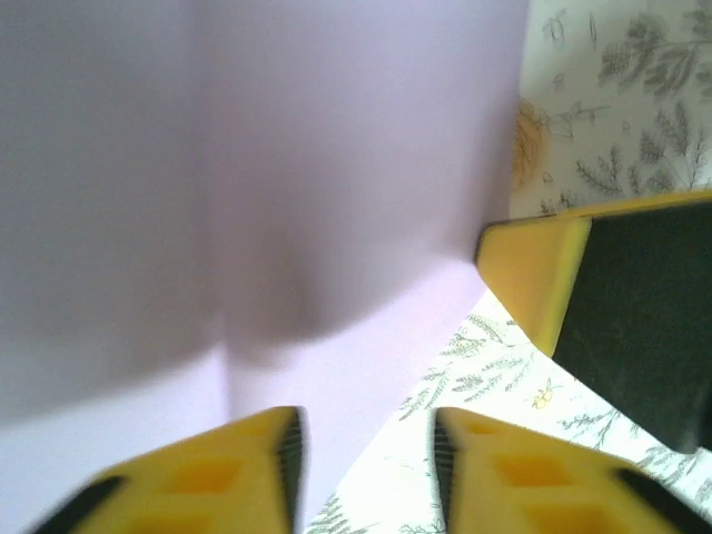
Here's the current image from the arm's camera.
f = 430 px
Q1. What's the camera's distance to pixel (542,343)?
[A] 3 centimetres
[B] 6 centimetres
[C] 11 centimetres
A1. C

Q2. is pixel (547,76) behind pixel (484,372) depth-wise
[A] Yes
[B] No
A2. B

Q3. From where this photo was taken, how far away is pixel (551,116)?
[A] 24 centimetres
[B] 14 centimetres
[C] 43 centimetres
A3. B

Q4. Find the distance between pixel (282,275) and the camera.
[A] 11 centimetres
[B] 5 centimetres
[C] 18 centimetres
[D] 7 centimetres
A4. A

Q5. whats closer to the camera pixel (563,114) or pixel (156,448)
[A] pixel (563,114)
[B] pixel (156,448)
A5. B

Q6. How far is pixel (542,343) to pixel (282,275)?
[A] 7 centimetres
[B] 10 centimetres
A6. A

Q7. Based on this photo, what's the distance between pixel (484,372) and pixel (547,76)?
[A] 10 centimetres
[B] 20 centimetres
A7. A

